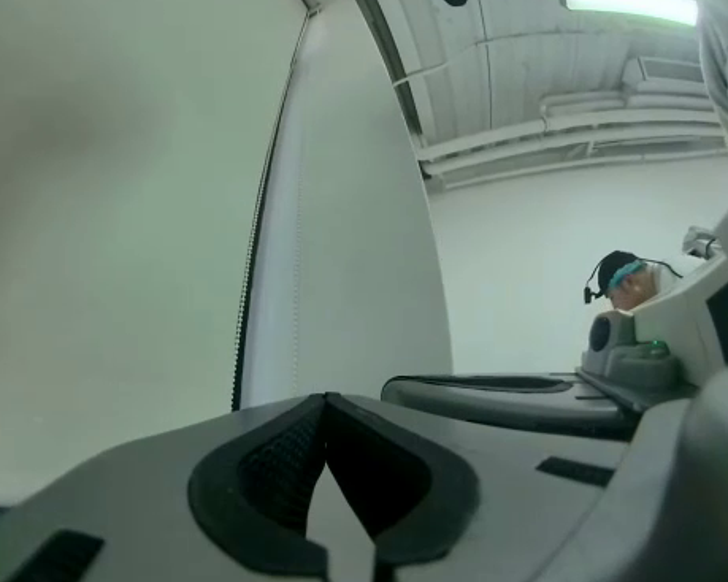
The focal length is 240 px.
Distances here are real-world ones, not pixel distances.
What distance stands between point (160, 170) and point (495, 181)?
7.190 feet

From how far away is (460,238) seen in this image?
67.75 inches

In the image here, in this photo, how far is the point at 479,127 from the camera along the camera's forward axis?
162.8 cm

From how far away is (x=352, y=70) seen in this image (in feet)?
1.17

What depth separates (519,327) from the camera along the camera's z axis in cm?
141.8

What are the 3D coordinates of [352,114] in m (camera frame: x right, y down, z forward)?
(-0.008, -0.266, 0.313)

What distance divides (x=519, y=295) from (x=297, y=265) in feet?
5.34

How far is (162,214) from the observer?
0.15 m

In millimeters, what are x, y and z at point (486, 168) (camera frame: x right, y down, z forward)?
(993, -942, 1721)

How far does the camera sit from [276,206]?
31.6 cm

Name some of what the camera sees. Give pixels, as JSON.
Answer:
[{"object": "chain", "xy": [256, 240]}]

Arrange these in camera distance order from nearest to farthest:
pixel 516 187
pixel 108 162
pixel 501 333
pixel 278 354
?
pixel 108 162 < pixel 278 354 < pixel 501 333 < pixel 516 187

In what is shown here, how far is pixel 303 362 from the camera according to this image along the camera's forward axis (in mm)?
232

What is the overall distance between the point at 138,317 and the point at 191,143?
0.19 meters

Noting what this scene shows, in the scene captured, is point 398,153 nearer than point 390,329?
No

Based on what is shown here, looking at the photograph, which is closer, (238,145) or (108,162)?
(108,162)

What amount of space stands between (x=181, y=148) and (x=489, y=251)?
1808 millimetres

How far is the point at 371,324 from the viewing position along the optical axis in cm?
21.8
